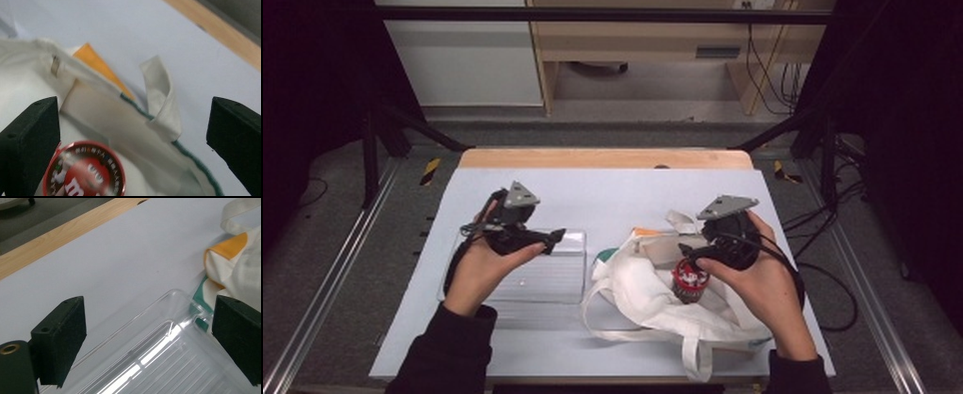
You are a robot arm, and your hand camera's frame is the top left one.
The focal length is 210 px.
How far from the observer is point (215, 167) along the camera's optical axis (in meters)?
0.275

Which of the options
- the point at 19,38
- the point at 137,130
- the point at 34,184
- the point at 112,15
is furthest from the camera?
the point at 112,15

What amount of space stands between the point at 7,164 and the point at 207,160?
10.36 inches

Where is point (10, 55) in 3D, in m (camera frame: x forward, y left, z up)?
(0.192, 0.118, 0.042)

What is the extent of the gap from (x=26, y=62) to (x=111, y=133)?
116mm

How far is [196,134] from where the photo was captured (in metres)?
0.289

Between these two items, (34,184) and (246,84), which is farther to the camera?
(246,84)

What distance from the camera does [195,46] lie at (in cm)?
36.2

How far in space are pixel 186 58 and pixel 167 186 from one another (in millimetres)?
211

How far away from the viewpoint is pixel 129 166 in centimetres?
21.4

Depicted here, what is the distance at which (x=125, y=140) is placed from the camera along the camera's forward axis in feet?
0.741

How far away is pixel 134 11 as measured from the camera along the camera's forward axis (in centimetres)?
36.0

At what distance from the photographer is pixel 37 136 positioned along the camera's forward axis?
73mm

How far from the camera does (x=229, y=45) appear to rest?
0.420 meters

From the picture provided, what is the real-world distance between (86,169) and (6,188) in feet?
0.323

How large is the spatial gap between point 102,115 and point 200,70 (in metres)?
0.196

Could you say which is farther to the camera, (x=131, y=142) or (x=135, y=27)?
(x=135, y=27)

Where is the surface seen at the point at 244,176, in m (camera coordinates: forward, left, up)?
(0.080, -0.043, -0.030)

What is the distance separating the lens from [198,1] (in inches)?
57.21

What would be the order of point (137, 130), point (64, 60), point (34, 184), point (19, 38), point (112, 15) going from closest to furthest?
1. point (34, 184)
2. point (64, 60)
3. point (137, 130)
4. point (19, 38)
5. point (112, 15)

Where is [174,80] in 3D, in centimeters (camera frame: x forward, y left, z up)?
(31.8, -6.7, 2.7)

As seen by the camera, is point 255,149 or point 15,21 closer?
point 255,149

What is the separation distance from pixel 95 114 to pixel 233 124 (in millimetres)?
163
